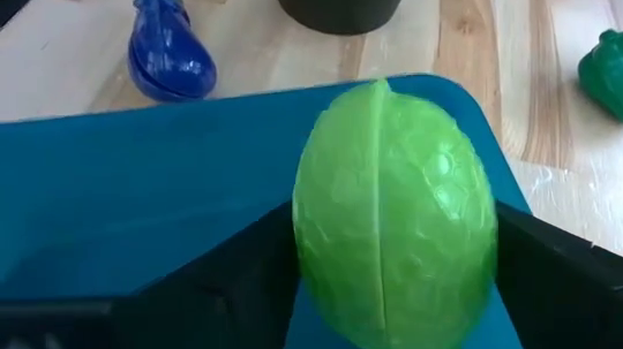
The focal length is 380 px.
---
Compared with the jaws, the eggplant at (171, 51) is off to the left.
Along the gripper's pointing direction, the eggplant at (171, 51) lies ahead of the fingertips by 3 inches.
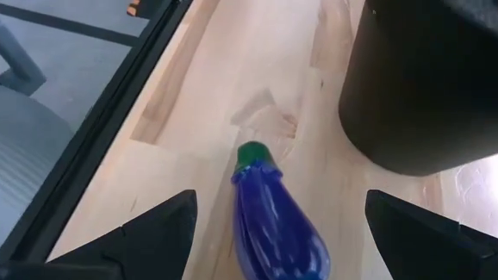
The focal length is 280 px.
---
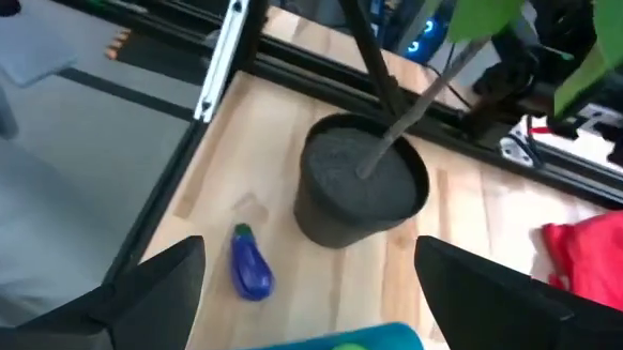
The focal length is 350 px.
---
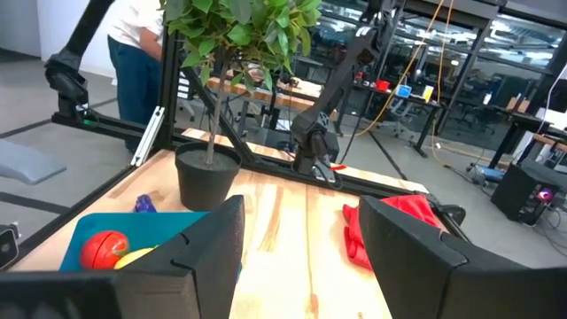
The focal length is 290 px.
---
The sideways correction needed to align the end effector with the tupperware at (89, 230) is 10 inches left.
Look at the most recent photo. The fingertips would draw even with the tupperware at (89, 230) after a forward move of 8 inches.
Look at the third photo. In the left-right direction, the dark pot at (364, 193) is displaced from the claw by 2 inches right.
